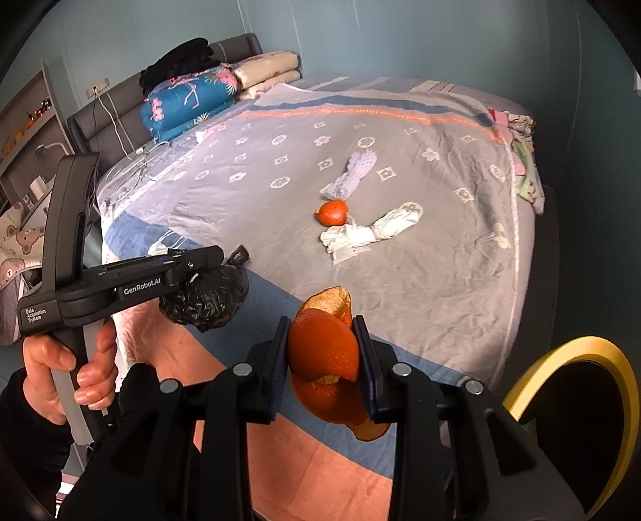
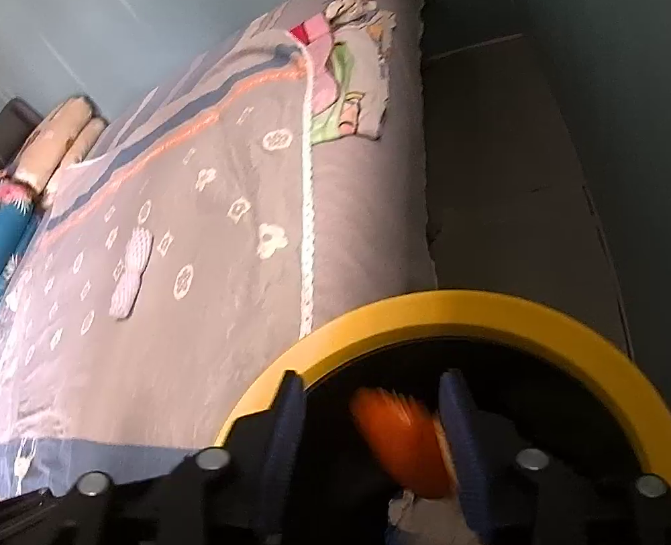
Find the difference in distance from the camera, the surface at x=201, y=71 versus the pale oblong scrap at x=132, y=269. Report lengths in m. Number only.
0.759
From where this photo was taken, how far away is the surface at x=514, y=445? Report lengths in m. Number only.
0.080
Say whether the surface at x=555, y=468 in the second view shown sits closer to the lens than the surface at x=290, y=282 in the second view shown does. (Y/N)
Y
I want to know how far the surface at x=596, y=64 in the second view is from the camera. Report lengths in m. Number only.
0.465
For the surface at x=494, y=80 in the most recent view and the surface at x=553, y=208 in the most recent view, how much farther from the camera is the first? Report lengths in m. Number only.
0.370
